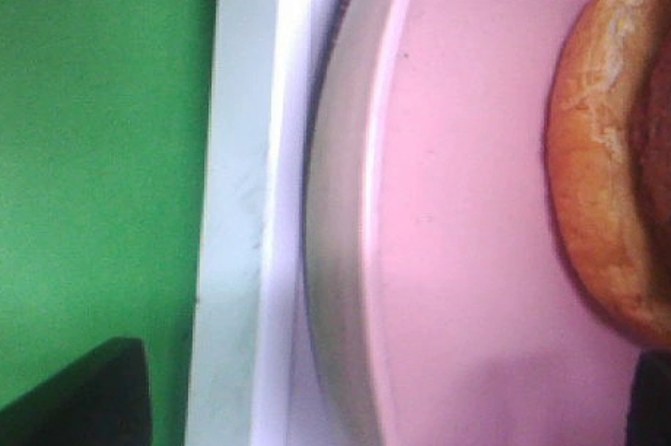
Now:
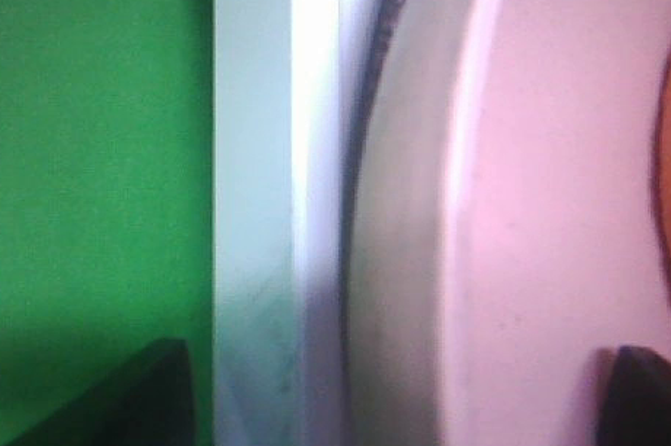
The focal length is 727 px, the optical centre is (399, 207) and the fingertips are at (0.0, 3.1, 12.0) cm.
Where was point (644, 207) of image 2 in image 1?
[536, 155]
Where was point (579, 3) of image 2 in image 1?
out of view
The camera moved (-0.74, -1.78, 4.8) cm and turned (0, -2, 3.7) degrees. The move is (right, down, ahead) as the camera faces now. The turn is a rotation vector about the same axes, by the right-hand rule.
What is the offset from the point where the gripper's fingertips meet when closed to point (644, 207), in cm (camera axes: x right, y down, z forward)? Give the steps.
In image 1: (536, 155)
Lens distortion: small
Corrected for the turn = (536, 155) rotated by (0, 2, -3.7) degrees = (559, 145)
Disparity in x = 559 - 644 = -85 px
Pixels from centre = 559 - 399 = 160 px
Depth = (focal length × move right - pixels from centre × move ahead) / disparity = (727 × (-0.74) - 160 × 4.8) / (-85) = (-537.98 - 768) / (-85) = -1305.98 / (-85) = 15.4 cm
Right of the camera = (x - centre x) × depth / focal length = (644 - 399) × 15.4 / 727 = 5.2 cm
Down from the camera = (y - centre y) × depth / focal length = (207 - 207) × 15.4 / 727 = 0.0 cm
From the fingertips = (right, down, depth) - fingertips = (5.2, 0.0, 15.4) - (0.0, 3.1, 12.0) = (5.2, -3.1, 3.4) cm
If I closed now, would that point be between the fingertips? no
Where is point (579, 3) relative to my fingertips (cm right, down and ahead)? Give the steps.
In image 1: out of view, so can't triangulate
Depth ≈ 13.5 cm
Right of the camera = (x - centre x) × depth / focal length = (579 - 399) × 13.5 / 727 = 3.3 cm
Down from the camera = (y - centre y) × depth / focal length = (3 - 207) × 13.5 / 727 = -3.8 cm
From the fingertips = (right, down, depth) - fingertips = (3.3, -3.8, 13.5) - (0.0, 3.1, 12.0) = (3.3, -6.9, 1.5) cm
If I closed now, would that point be between the fingertips? no
